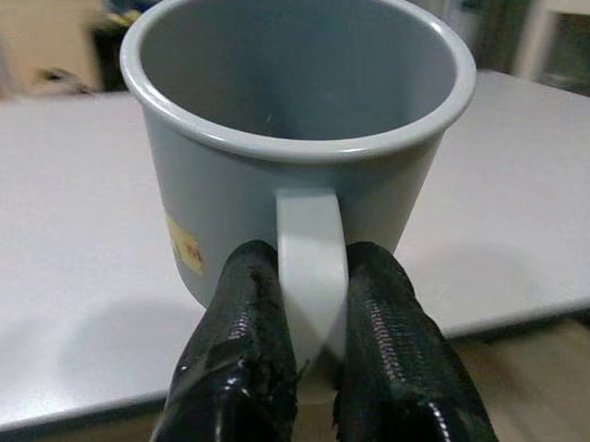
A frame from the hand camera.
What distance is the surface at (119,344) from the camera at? 252 millimetres
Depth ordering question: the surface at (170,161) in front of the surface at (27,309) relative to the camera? Yes
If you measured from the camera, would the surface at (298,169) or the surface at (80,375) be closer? The surface at (298,169)
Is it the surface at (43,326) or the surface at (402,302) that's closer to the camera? The surface at (402,302)
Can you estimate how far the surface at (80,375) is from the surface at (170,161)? 186 millimetres
